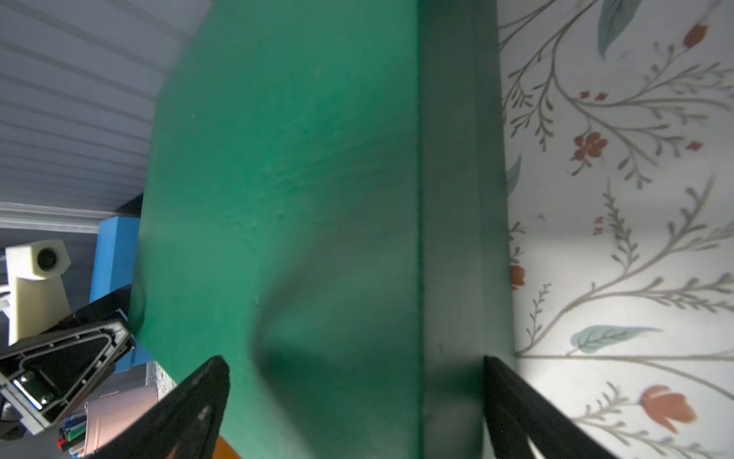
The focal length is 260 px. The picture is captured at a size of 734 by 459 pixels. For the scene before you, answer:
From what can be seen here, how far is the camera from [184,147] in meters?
0.202

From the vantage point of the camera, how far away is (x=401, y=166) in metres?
0.069

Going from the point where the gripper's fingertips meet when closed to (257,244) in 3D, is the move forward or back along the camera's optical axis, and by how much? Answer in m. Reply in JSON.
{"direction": "forward", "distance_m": 0.018}

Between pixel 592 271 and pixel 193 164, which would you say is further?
pixel 193 164

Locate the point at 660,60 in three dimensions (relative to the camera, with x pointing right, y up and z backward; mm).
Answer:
(139, 69, -117)

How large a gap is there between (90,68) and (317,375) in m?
0.364

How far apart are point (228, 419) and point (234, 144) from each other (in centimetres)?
12.4

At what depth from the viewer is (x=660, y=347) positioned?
0.110m

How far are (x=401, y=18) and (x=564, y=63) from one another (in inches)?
4.98

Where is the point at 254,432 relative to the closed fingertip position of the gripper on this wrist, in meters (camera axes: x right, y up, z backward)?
(-0.043, -0.030, -0.012)

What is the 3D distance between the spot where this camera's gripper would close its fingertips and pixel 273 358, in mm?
34

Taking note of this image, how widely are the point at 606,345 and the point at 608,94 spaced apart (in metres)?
0.113

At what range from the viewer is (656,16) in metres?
0.118

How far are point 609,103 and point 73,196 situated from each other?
868 millimetres

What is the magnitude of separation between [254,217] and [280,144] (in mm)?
33

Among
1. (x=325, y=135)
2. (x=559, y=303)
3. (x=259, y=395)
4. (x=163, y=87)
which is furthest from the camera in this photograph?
(x=163, y=87)

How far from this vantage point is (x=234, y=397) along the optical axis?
0.119 m

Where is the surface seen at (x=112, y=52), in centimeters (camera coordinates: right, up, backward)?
(-23.0, 15.3, -24.4)

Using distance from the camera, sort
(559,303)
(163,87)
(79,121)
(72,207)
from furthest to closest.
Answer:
1. (72,207)
2. (79,121)
3. (163,87)
4. (559,303)

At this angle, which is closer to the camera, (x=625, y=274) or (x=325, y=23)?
(x=325, y=23)

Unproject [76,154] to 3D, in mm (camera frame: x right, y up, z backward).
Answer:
(-447, 105, -411)

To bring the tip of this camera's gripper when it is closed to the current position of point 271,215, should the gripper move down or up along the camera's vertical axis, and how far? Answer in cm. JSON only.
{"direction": "up", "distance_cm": 5.4}

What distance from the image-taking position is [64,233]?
65.4cm

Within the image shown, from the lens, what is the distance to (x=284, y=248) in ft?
0.328

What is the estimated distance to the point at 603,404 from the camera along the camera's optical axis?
0.120 m

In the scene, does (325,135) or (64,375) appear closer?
(325,135)

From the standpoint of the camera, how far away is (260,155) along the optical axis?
115 mm
